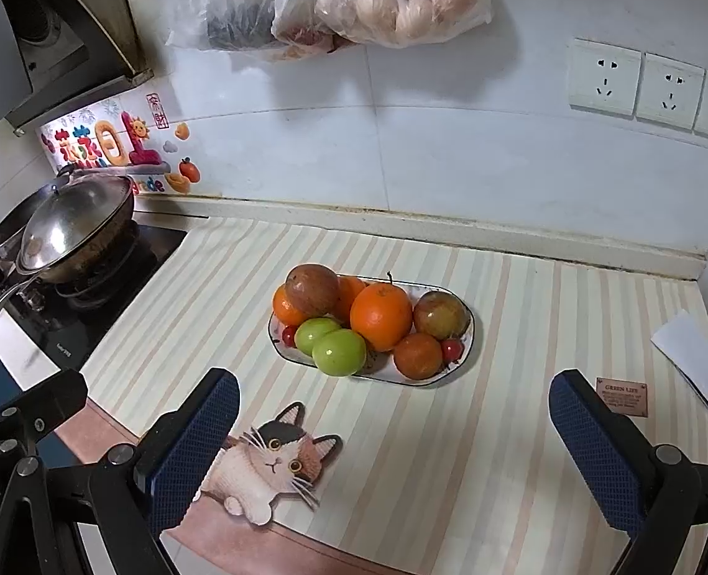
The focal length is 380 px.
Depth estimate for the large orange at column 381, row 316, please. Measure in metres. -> ~0.449 m
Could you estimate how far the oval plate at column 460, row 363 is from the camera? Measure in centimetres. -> ~43.7 cm
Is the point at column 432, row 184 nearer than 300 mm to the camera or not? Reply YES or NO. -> NO
